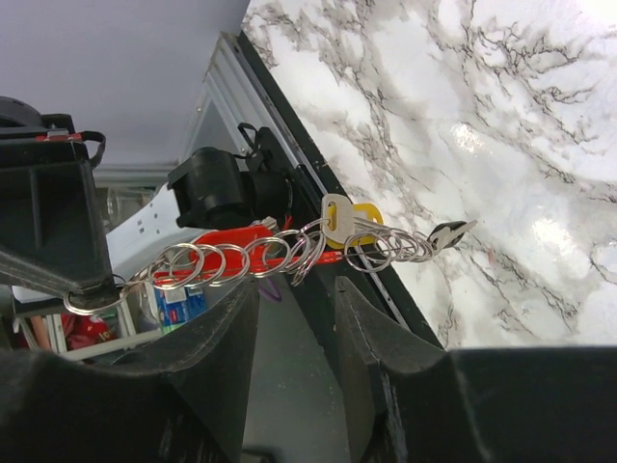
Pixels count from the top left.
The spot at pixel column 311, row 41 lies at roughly 44.6 cm from the camera.
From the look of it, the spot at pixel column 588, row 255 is 26.0 cm from the camera.
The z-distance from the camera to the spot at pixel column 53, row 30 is 48.5 cm.
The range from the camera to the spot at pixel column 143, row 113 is 64.8 cm.
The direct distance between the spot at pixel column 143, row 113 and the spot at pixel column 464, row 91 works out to 54.1 cm.
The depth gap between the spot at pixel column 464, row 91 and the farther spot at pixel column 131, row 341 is 153.7 cm.
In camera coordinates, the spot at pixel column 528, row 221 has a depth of 28.7 cm.
